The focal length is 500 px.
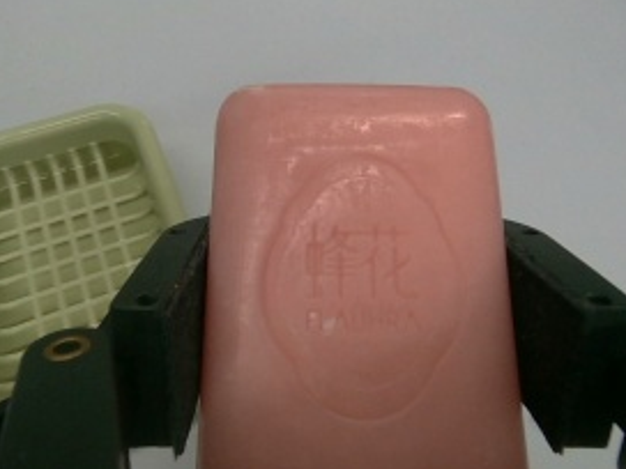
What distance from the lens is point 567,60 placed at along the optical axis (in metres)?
0.278

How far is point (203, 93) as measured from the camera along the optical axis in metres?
0.245

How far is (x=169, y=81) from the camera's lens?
24.7 cm

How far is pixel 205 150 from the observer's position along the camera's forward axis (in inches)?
9.09

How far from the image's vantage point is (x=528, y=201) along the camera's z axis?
0.769ft

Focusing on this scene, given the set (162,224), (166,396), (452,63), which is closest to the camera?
(166,396)

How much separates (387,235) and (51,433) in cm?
5.3

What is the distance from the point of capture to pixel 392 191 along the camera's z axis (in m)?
0.082

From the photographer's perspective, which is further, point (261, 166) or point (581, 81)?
point (581, 81)

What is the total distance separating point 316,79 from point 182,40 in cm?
7.4

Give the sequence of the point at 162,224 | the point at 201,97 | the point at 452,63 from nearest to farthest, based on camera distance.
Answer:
the point at 162,224 → the point at 201,97 → the point at 452,63

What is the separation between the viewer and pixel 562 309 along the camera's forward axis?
73 millimetres

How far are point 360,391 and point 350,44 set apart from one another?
23.1 centimetres

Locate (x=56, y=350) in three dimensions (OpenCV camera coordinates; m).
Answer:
(-0.035, 0.016, 0.066)

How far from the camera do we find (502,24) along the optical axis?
11.29 inches

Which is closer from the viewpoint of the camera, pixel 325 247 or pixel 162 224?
pixel 325 247

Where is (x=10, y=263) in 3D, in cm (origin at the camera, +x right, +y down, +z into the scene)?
(-11.3, 1.1, 18.2)

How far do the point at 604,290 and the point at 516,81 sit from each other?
8.84 inches

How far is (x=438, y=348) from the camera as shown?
0.078 m

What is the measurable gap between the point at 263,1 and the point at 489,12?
0.131 m

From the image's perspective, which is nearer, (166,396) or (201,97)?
(166,396)

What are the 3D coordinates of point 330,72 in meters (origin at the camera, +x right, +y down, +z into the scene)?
(0.009, -0.084, 0.259)

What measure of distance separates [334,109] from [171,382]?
0.050 metres
